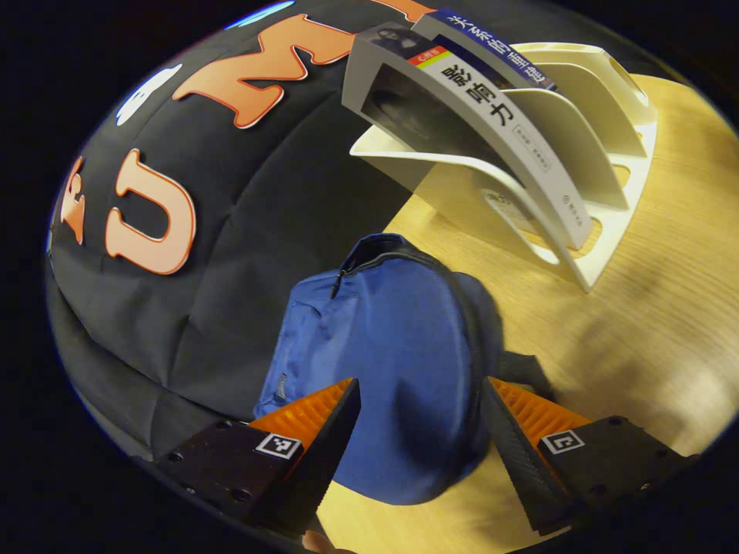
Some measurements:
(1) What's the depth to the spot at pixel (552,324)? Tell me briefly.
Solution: Depth: 15.3 cm.
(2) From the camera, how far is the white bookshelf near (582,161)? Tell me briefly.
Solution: Estimated at 12.5 cm.
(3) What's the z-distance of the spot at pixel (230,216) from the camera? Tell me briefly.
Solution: That's 46.7 cm.
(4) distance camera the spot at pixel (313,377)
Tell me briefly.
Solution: Maybe 27.6 cm.
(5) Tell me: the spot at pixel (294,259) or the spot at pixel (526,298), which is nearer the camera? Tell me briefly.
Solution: The spot at pixel (526,298) is closer.
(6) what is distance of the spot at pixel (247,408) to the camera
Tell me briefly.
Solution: It's about 58.4 cm away.
